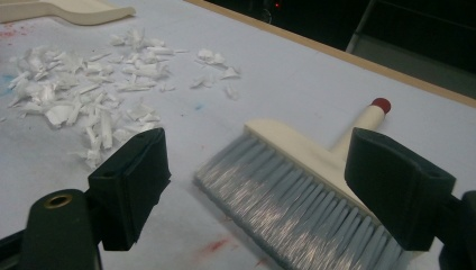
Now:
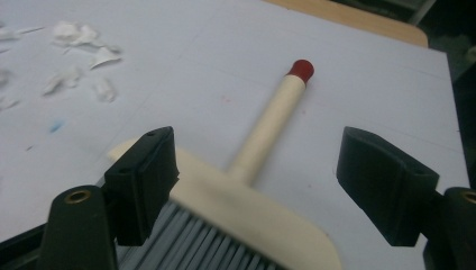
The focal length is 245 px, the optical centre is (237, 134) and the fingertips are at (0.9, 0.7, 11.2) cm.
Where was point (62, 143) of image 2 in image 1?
[203, 117]
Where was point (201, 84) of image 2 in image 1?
[299, 103]
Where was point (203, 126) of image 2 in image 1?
[302, 128]
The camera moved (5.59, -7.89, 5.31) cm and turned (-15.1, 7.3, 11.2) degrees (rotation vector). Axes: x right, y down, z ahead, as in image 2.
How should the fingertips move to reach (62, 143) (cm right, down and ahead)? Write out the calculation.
Same point in image 1: (203, 117)
Lens distortion: small
Corrected for the turn = (203, 117) rotated by (15.1, -7.3, -11.2) degrees = (158, 59)
Disparity in x = 158 - 62 = 96 px
Pixels from centre = 158 - 237 = -79 px
Depth = (focal length * move right - pixels from centre * move ahead) / disparity = (245 * 5.59 - (-79) * 5.31) / 96 = (1369.55 - (-419.49)) / 96 = 1789.04 / 96 = 18.6 cm
Right of the camera ~ -13.5 cm
Down from the camera ~ 0.7 cm
From the fingertips = (right, down, depth) - fingertips = (-13.5, 0.7, 18.6) - (0.9, 0.7, 11.2) = (-14.4, 0.0, 7.4) cm
Would closing now pinch that exact spot? no
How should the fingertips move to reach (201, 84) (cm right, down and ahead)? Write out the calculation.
Same point in image 1: (299, 103)
Lens distortion: small
Corrected for the turn = (299, 103) rotated by (15.1, -7.3, -11.2) degrees = (256, 26)
Disparity in y = 26 - 84 = -58 px
Pixels from centre = 26 - 134 = -108 px
Depth = (focal length * move down - pixels from centre * move ahead) / disparity = (245 * (-7.89) - (-108) * 5.31) / (-58) = (-1933.05 - (-573.48)) / (-58) = -1359.57 / (-58) = 23.4 cm
Right of the camera = (x - centre x) * depth / focal length = (201 - 237) * 23.4 / 245 = -3.4 cm
Down from the camera = (y - centre y) * depth / focal length = (84 - 134) * 23.4 / 245 = -4.8 cm
From the fingertips = (right, down, depth) - fingertips = (-3.4, -4.8, 23.4) - (0.9, 0.7, 11.2) = (-4.3, -5.5, 12.2) cm
Would closing now pinch that exact spot? no
